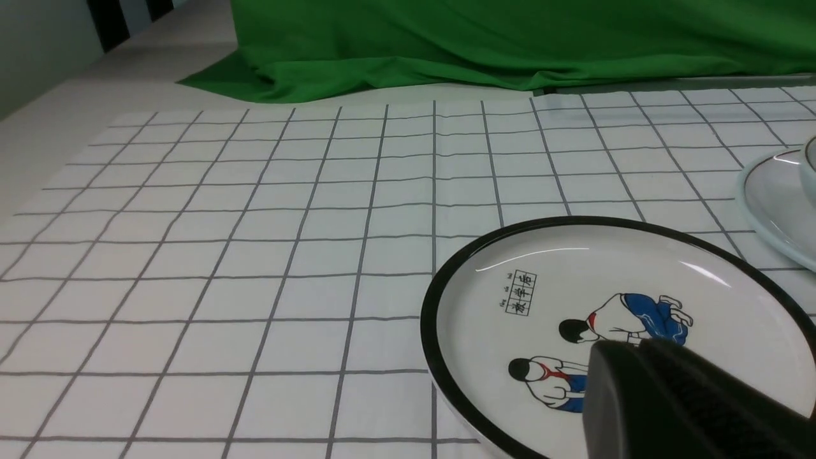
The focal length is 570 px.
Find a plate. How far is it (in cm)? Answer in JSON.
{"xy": [562, 282], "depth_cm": 33.1}
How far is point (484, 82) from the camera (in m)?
0.599
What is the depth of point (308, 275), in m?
0.360
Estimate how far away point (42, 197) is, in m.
0.456
